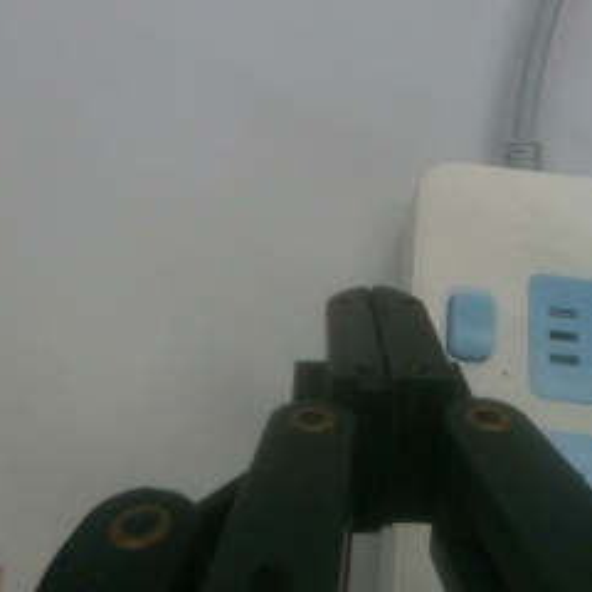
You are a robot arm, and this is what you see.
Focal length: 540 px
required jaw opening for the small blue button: 0.5 inches
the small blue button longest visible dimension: 0.8 inches
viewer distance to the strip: 6.0 inches
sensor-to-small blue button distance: 5.6 inches
